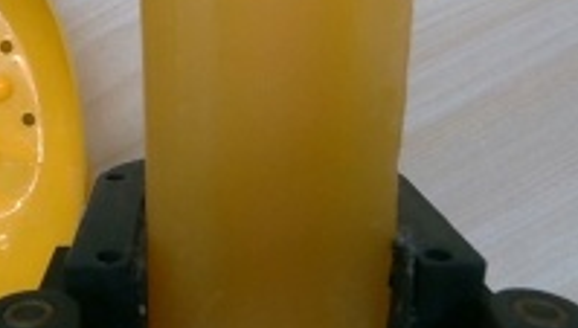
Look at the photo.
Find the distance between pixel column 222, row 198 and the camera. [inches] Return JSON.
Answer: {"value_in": 2.8}
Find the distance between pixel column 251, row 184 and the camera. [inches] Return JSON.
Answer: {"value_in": 2.8}
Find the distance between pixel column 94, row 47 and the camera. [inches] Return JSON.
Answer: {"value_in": 8.5}
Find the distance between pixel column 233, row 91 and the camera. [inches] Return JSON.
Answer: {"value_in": 2.7}
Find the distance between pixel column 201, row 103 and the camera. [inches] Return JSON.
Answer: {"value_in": 2.7}
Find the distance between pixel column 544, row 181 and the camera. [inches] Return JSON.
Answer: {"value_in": 10.3}
